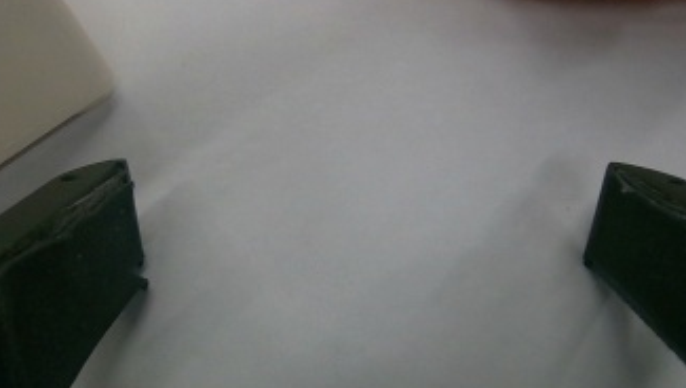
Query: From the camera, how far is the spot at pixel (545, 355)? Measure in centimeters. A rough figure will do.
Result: 9 centimeters
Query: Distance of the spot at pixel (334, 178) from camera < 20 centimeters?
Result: yes
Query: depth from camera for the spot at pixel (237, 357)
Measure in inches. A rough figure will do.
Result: 4 inches
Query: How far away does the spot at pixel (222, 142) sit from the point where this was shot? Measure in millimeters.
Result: 107 millimeters
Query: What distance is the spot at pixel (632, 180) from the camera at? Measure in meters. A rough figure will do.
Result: 0.08 meters
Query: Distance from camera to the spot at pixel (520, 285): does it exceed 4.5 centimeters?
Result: yes
